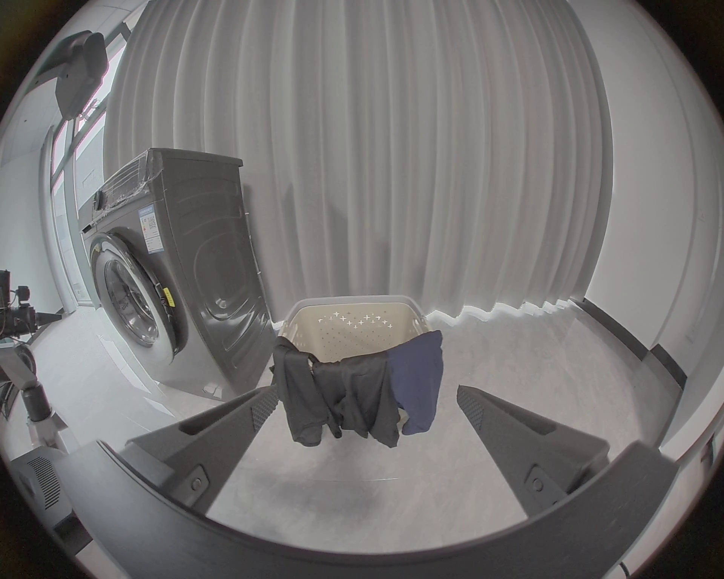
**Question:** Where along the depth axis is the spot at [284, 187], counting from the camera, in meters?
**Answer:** About 0.779m.

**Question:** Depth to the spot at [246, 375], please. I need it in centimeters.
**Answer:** Roughly 62.0cm from the viewpoint.

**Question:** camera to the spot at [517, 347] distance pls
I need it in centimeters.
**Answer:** It's roughly 81.4cm from the lens.

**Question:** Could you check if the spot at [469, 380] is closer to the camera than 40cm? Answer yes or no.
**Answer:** No

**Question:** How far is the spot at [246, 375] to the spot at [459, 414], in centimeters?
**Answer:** Close to 77.3cm.

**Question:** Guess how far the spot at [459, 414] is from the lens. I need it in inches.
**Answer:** Close to 22.4in.

